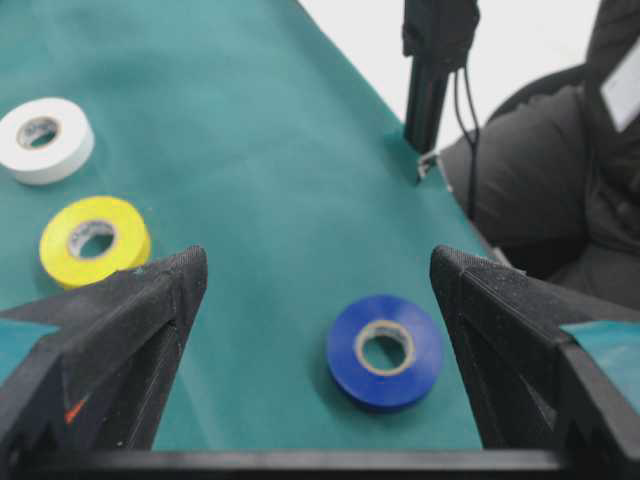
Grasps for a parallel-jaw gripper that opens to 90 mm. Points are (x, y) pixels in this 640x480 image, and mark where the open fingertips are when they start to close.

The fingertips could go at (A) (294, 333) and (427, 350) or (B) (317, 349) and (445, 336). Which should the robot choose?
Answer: B

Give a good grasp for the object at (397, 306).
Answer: [[317, 341], [451, 370]]

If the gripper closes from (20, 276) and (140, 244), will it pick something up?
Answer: No

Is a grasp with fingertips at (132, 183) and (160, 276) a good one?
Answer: No

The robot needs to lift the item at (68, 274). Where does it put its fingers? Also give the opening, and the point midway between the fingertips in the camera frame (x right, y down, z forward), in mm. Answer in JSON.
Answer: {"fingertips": [[39, 276], [149, 215]], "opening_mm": 90, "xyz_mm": [-161, 7, 474]}

